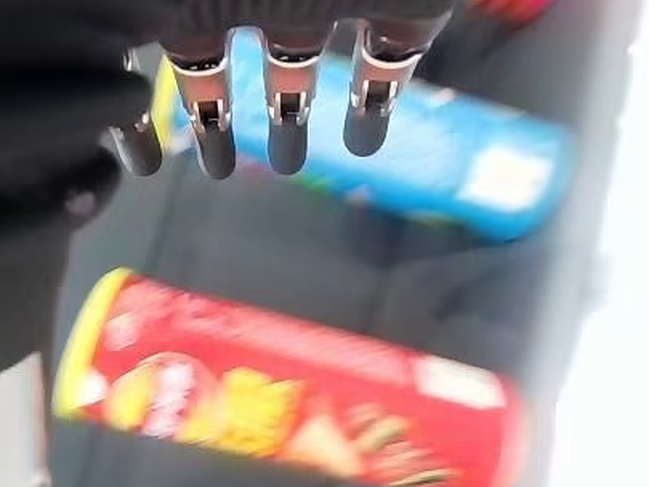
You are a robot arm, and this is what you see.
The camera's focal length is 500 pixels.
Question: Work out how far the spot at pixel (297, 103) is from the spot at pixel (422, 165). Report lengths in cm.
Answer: 13.0

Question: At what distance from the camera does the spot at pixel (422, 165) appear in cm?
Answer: 25.7

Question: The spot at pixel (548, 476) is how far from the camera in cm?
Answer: 21.8

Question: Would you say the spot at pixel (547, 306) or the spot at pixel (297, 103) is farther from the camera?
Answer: spot at pixel (547, 306)

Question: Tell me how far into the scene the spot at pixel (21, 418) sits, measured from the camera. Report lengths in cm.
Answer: 6.2

